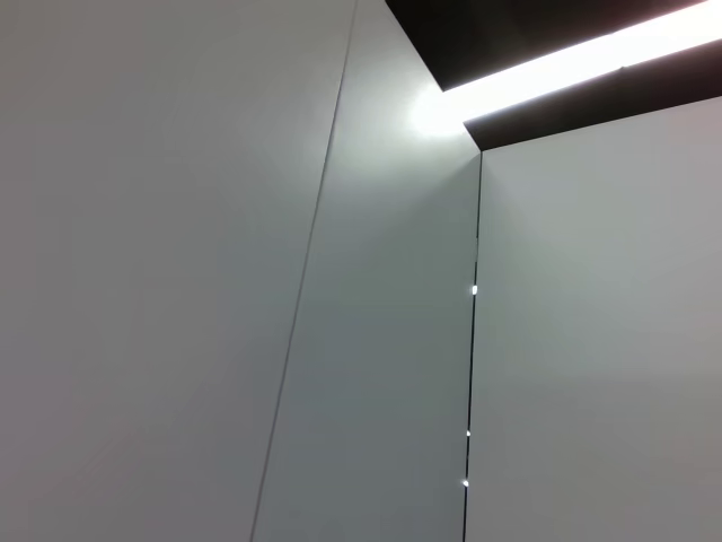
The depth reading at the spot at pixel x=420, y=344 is 0.93 m.
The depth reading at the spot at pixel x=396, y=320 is 0.88 m.
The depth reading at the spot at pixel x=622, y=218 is 1.04 m.
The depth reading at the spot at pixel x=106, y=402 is 0.48 m.
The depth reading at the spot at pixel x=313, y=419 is 0.69 m.
